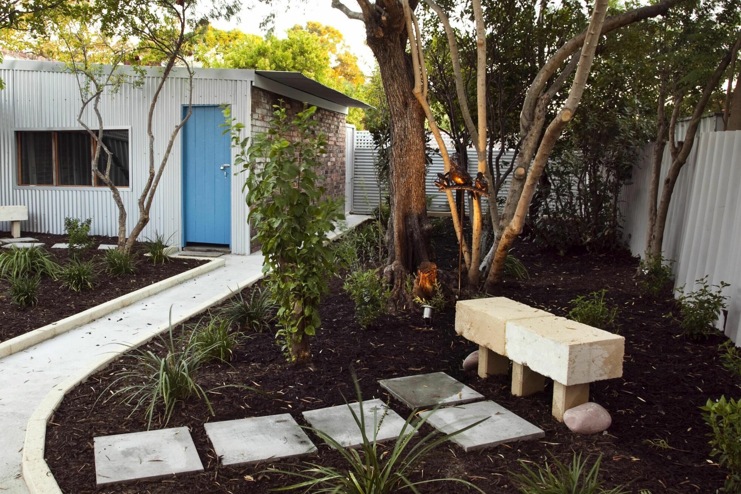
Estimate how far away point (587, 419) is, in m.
3.119
